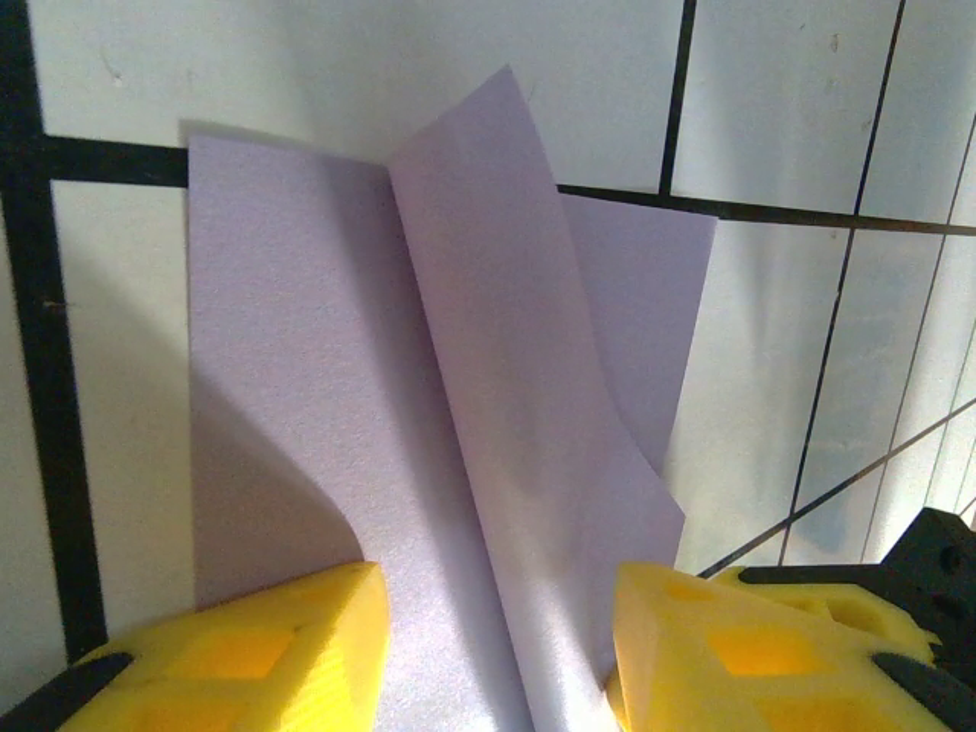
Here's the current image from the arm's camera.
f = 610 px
Prompt: How far must I push the gripper forward so the fingertips line up with the halved paper sheet located at (571, 502)?
A. 1.0 inches
B. 1.5 inches
C. 3.8 inches
D. 2.4 inches
Response: A

Prompt: Does the halved paper sheet located at (571, 502) lie on the left-hand or right-hand side of the gripper?
A. left
B. right
Response: B

